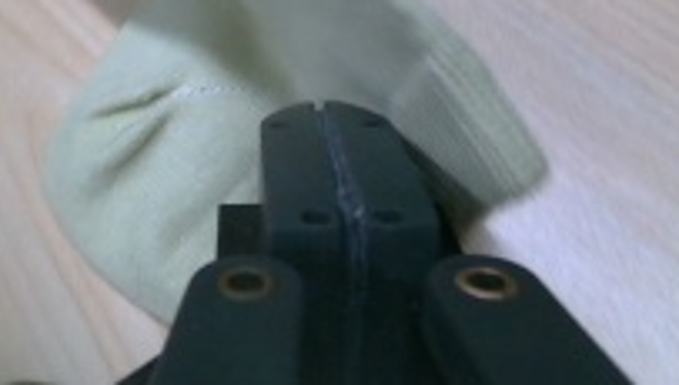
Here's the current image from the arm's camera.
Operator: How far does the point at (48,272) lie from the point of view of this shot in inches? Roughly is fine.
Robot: The camera is 5in from the point at (48,272).
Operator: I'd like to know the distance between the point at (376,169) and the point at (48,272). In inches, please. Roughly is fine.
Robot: My estimate is 3in.
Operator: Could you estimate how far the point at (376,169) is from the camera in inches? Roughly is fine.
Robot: Maybe 3in.
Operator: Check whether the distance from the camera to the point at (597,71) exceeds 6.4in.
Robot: no
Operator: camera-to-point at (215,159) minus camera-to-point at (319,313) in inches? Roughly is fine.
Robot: by 1in
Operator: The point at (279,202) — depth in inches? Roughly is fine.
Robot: Its depth is about 3in.
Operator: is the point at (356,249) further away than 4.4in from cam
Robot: no
